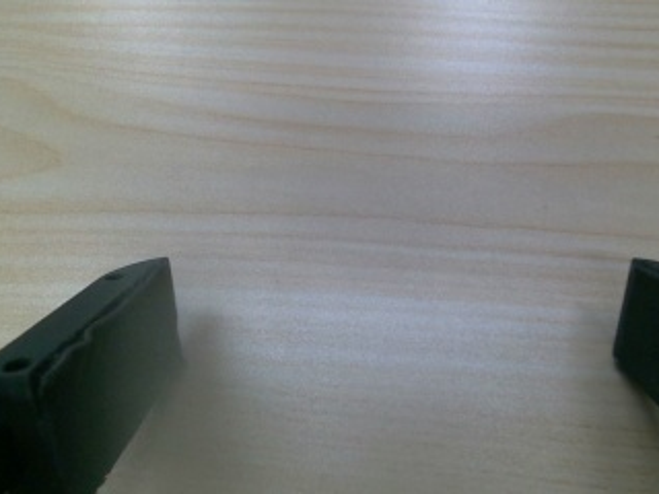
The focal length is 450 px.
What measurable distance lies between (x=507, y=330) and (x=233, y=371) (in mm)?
63

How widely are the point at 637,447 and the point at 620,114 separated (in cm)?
9.2

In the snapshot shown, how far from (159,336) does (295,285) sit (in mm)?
35

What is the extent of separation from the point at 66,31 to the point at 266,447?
143 mm

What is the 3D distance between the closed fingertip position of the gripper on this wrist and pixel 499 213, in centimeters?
3.4

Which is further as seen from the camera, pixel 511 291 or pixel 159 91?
pixel 159 91

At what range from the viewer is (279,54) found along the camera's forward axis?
0.140 meters

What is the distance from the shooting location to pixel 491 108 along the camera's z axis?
0.129m

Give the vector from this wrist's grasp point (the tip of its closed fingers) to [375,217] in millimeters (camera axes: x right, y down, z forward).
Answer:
(-3, -16, 3)

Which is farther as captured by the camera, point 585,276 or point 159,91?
point 159,91

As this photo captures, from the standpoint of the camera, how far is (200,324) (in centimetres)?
10.4

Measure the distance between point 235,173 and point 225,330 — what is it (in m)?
0.043

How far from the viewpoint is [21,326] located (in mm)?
106

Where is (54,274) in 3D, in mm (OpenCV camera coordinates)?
(-66, 7, 111)

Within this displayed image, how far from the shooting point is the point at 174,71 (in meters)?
0.139

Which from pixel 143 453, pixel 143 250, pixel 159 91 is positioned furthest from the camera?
pixel 159 91

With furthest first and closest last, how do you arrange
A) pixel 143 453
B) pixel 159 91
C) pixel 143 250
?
pixel 159 91 → pixel 143 250 → pixel 143 453

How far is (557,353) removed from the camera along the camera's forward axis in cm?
9.8

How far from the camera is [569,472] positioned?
0.088m

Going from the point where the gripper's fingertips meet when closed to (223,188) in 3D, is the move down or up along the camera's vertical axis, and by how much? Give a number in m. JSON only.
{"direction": "up", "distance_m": 0.024}

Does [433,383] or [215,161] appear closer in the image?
[433,383]

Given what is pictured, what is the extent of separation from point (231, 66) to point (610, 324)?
0.415 ft

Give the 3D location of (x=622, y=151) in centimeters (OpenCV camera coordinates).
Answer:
(8.3, -2.7, 12.1)

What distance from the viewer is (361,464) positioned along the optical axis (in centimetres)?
9.0

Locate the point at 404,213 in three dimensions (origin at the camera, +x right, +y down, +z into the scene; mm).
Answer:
(20, -9, 115)

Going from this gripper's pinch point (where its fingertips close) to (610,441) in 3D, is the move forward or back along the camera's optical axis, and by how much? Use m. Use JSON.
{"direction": "back", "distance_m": 0.022}

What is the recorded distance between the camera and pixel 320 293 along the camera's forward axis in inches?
4.19
